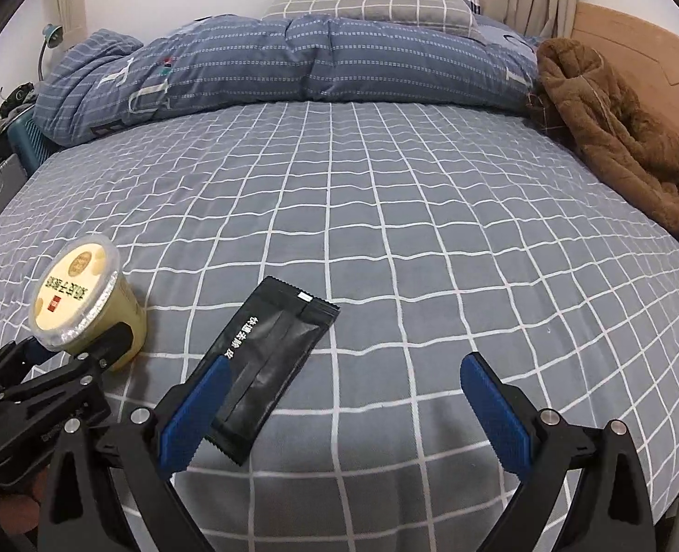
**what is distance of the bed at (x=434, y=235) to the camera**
241 mm

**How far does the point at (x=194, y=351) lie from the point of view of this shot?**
167 mm

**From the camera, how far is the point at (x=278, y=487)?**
115 mm

